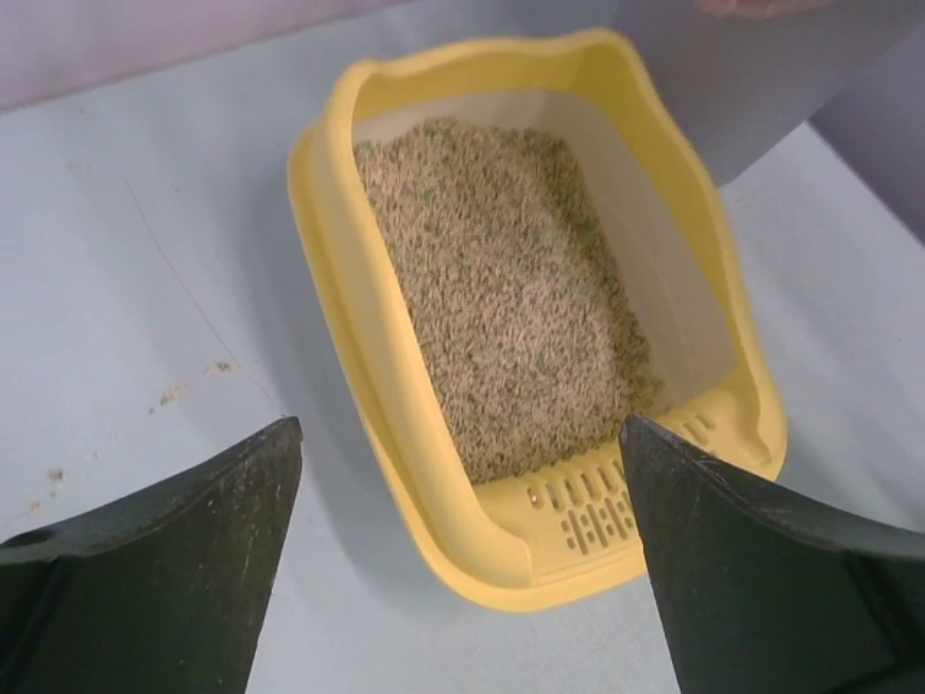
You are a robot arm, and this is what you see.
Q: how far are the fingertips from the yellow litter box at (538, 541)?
18.8cm away.
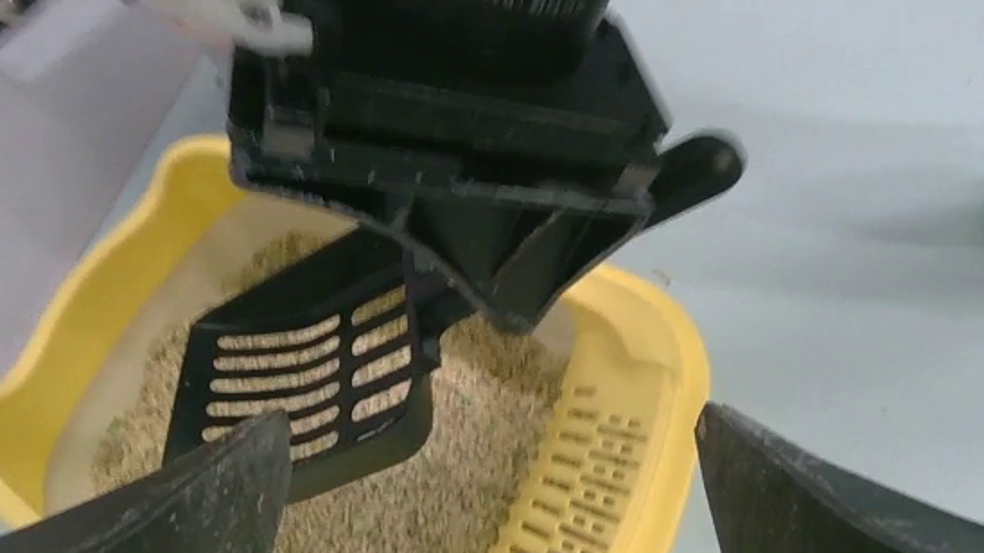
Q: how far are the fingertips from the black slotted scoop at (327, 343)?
15.1cm away.
